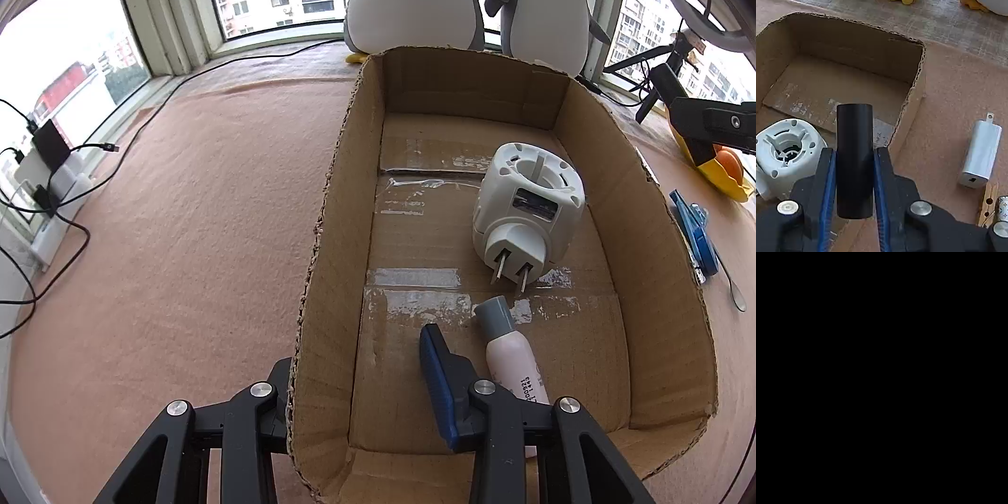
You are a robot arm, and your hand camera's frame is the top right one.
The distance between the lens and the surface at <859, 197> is 114 mm.
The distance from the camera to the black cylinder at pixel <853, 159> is 114 mm.
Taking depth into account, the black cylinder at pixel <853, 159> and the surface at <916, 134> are 144 mm apart.
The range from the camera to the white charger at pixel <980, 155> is 202 mm.
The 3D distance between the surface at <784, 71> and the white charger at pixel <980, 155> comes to 228 mm.
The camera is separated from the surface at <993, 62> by 283 mm.
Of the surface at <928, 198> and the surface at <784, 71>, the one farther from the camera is the surface at <784, 71>.
